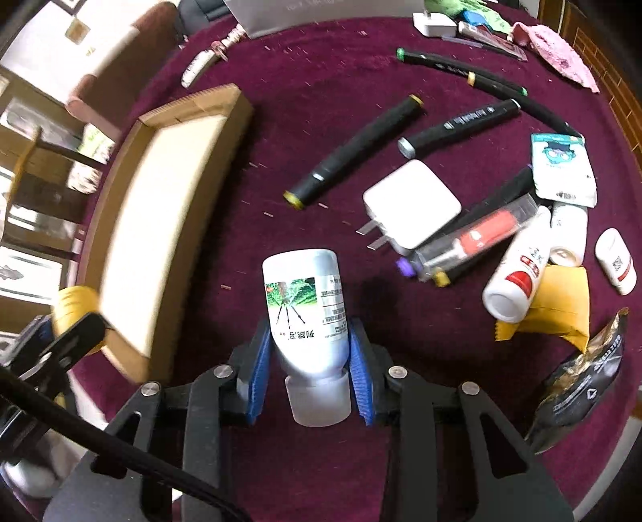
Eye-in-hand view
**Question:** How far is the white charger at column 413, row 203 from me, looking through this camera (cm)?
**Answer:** Roughly 14 cm.

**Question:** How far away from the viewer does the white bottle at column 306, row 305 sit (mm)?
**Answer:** Roughly 93 mm.

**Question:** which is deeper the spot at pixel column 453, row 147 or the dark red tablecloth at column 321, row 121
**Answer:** The dark red tablecloth at column 321, row 121.

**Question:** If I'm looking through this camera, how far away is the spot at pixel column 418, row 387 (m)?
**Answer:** Roughly 0.07 m.

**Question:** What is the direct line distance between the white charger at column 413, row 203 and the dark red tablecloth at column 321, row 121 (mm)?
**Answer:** Roughly 122 mm.

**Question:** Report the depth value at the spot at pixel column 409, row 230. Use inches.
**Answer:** Roughly 5 in.

